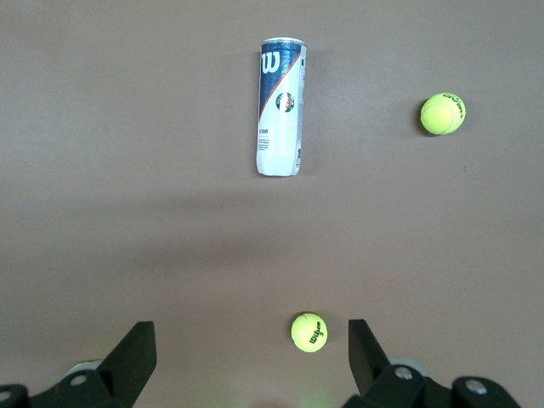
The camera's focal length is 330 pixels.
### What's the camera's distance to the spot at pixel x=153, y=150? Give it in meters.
Depth: 0.60 m.

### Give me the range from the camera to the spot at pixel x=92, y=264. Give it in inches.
Roughly 25 in from the viewpoint.

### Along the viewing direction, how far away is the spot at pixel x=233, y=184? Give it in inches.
Roughly 24 in.

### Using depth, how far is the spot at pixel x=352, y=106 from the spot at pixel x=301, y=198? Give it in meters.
Straight line: 0.19 m.

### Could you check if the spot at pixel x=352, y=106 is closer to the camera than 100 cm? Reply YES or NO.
YES

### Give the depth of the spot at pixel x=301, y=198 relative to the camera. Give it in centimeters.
It's 61 cm away.

